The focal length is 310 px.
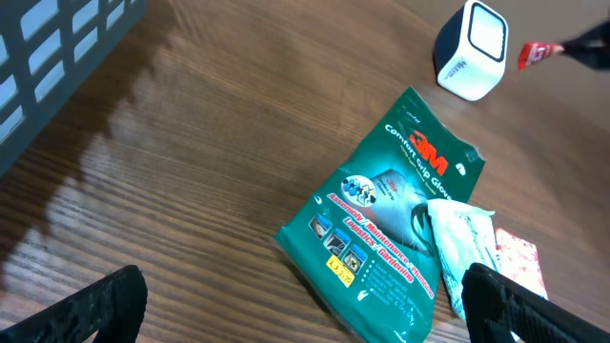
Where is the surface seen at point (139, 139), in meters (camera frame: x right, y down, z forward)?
(-0.126, -0.025, 0.233)

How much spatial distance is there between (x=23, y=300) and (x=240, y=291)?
0.12 m

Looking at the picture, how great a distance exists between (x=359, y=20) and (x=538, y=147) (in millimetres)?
372

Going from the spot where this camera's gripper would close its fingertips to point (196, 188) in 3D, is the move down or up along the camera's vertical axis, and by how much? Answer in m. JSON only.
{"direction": "up", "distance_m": 0.022}

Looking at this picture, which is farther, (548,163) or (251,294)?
(548,163)

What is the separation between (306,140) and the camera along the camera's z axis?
1.000 feet

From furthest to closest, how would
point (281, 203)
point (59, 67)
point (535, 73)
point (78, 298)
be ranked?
point (535, 73) > point (281, 203) > point (59, 67) > point (78, 298)

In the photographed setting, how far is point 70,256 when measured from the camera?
0.594 feet

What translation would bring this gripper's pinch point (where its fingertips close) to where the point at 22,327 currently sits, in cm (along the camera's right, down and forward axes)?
(-5.4, -0.3, -3.5)

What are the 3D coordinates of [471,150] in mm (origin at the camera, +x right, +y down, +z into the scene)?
(211, -28, 392)

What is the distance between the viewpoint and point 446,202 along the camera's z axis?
30.4cm

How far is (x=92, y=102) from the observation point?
23.2 centimetres

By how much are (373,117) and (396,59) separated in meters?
0.15

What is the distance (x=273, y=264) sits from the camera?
231 millimetres

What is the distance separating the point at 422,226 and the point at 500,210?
177 mm

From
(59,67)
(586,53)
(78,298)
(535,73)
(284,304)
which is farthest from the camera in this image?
(535,73)

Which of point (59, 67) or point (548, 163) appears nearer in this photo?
point (59, 67)

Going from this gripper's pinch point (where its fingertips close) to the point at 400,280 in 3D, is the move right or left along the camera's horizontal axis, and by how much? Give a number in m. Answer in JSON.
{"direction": "right", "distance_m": 0.072}

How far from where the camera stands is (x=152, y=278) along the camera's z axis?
0.19 m

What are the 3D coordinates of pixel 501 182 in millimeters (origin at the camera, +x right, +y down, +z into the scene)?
(267, 14, 419)

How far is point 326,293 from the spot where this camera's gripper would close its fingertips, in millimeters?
125

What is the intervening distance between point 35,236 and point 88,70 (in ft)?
0.41

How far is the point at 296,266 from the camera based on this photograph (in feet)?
0.70

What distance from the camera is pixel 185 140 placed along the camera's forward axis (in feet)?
0.82

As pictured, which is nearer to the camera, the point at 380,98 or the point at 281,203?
the point at 281,203

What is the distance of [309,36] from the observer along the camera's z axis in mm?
395

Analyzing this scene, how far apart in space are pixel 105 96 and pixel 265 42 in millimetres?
181
